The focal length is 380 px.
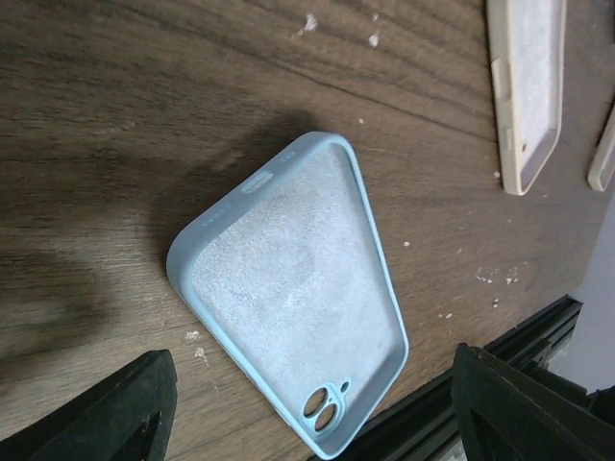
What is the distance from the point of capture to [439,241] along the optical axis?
228mm

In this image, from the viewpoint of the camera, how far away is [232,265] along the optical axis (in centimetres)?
12.5

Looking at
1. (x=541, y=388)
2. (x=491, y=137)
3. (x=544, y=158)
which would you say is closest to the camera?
(x=541, y=388)

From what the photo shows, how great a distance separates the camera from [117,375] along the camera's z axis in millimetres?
77

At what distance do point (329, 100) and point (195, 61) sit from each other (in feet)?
0.171

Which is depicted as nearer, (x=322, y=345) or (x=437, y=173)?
(x=322, y=345)

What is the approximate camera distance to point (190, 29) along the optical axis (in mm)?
98

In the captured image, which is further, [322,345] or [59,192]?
[322,345]

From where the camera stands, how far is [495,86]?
213 millimetres

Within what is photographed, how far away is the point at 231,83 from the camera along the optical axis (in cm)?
10.9

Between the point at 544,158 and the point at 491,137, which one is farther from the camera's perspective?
the point at 544,158

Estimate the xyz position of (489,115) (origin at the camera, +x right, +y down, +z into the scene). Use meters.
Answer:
(0.108, -0.072, 0.227)

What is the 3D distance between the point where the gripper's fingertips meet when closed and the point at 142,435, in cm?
4.1

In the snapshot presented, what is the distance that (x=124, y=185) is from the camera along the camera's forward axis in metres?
0.097

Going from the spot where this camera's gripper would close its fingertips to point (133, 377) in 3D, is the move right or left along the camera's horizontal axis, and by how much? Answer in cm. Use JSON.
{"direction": "left", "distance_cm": 3.7}

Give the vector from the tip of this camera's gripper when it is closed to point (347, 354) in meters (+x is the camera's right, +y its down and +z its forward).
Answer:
(0.017, 0.025, 0.091)

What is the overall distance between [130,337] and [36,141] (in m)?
0.058

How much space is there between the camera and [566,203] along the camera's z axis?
40.9 centimetres

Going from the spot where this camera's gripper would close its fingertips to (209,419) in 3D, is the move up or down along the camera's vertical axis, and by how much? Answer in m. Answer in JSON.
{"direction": "down", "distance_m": 0.035}

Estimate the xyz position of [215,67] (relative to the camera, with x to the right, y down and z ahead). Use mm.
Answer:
(-27, -47, 105)

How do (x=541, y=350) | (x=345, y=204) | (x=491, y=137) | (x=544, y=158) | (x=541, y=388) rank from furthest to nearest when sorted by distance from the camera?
(x=541, y=350)
(x=544, y=158)
(x=491, y=137)
(x=345, y=204)
(x=541, y=388)

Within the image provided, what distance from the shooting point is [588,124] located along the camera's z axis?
38.3cm

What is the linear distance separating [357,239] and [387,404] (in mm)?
135

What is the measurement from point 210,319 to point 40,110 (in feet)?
0.230

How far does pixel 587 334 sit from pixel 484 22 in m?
0.684

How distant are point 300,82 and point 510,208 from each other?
0.236 metres

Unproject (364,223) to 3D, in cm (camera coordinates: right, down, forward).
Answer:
(2.3, -0.4, 16.0)
